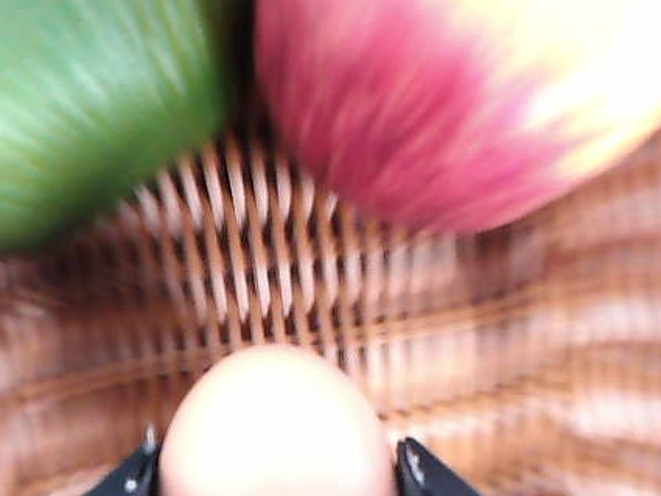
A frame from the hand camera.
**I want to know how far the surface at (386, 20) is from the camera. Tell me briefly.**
Maybe 0.108m.

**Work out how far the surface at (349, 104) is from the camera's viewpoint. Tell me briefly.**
Depth: 0.119m.

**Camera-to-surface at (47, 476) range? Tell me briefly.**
Depth: 0.175m.

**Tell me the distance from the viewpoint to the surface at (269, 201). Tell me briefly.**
Approximately 0.181m.

